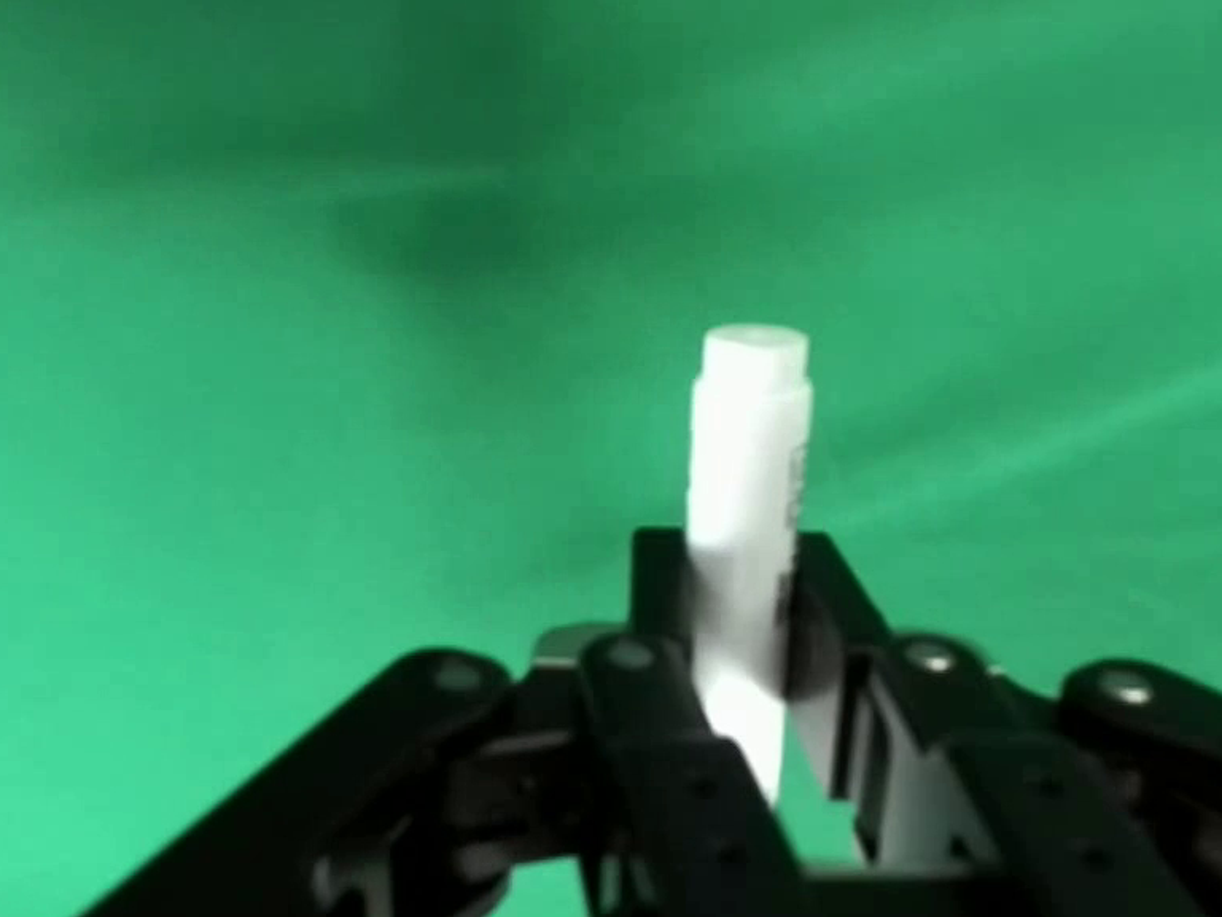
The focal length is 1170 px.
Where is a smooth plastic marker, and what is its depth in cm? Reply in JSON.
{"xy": [753, 390], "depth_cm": 14.8}
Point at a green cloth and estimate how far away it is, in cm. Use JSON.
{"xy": [131, 255], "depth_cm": 23.6}
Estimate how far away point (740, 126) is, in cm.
24.2
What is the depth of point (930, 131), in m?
0.247
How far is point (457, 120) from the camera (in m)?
0.234
